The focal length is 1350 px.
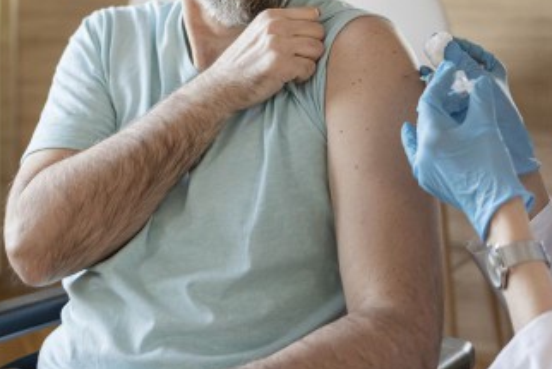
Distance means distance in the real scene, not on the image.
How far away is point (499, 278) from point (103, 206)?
49cm

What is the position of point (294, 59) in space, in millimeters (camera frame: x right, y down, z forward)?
(21, -145, 1572)

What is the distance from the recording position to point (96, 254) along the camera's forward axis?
160cm

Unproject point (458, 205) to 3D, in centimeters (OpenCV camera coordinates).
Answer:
(18, 2, 135)

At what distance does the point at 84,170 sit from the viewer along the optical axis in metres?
1.58

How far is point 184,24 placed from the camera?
179 centimetres

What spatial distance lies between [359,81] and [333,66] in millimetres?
45

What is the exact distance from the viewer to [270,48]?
1.57 m

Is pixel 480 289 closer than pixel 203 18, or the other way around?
pixel 203 18

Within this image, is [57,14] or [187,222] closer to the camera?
[187,222]

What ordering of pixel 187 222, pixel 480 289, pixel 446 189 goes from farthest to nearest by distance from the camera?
1. pixel 480 289
2. pixel 187 222
3. pixel 446 189

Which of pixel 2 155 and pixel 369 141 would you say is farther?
pixel 2 155

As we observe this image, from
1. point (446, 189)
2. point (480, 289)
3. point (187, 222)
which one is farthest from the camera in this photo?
point (480, 289)

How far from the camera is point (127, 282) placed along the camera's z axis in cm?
160

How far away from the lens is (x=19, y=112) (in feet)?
14.5

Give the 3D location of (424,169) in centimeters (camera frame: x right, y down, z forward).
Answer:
(15, -2, 135)

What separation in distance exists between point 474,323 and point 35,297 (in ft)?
7.47

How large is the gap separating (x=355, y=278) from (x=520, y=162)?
22 centimetres

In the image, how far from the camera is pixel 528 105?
3.71m

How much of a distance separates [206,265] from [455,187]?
1.18ft

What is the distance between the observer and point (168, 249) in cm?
159

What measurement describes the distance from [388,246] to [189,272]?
24 cm

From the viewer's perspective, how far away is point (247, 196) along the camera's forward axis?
5.16 ft
